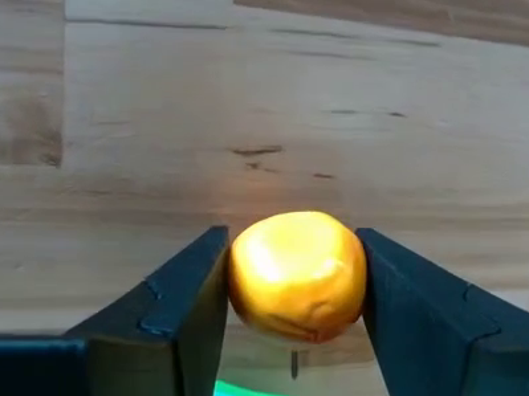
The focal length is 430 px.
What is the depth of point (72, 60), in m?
0.10
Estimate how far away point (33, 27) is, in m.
0.10
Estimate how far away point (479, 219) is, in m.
0.13
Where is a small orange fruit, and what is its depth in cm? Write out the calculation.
Pixel: (298, 274)
Endpoints: (297, 212), (297, 339)
Size in the image = 339 - 212 = 127 px
Actual size ≈ 2.6 cm
Distance from the camera = focal length × actual size / size in the image = 430 × 2.6 / 127 = 8.8 cm
